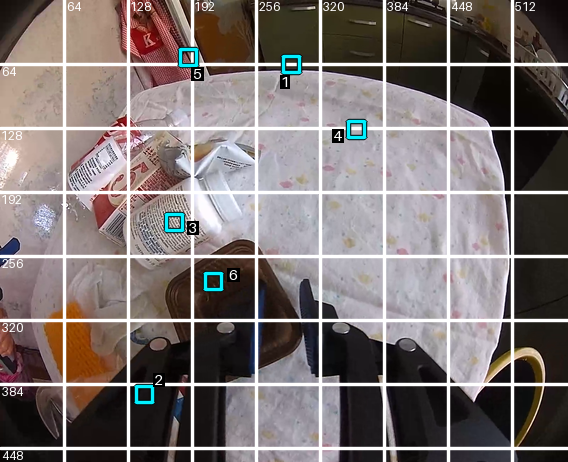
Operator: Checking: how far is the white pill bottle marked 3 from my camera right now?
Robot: 128 mm
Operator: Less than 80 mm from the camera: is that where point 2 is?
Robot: Yes
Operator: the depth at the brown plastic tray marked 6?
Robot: 139 mm
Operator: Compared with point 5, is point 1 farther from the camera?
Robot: Yes
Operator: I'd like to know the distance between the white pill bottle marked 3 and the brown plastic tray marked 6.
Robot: 47 mm
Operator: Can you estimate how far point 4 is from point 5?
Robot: 907 mm
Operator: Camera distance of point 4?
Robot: 189 mm
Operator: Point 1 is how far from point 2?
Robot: 1564 mm
